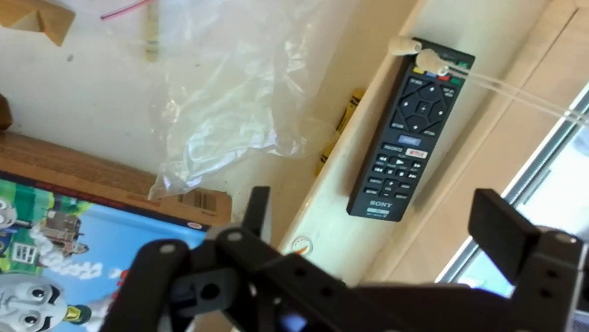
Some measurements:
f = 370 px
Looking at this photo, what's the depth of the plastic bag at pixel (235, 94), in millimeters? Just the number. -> 238
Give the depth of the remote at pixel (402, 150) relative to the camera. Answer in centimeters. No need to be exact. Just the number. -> 26
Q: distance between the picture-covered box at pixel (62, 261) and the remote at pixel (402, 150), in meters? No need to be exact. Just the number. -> 0.26
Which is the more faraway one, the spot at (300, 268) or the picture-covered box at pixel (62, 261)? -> picture-covered box at pixel (62, 261)
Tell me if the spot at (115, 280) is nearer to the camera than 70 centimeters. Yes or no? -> Yes
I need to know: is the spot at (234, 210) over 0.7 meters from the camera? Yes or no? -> No
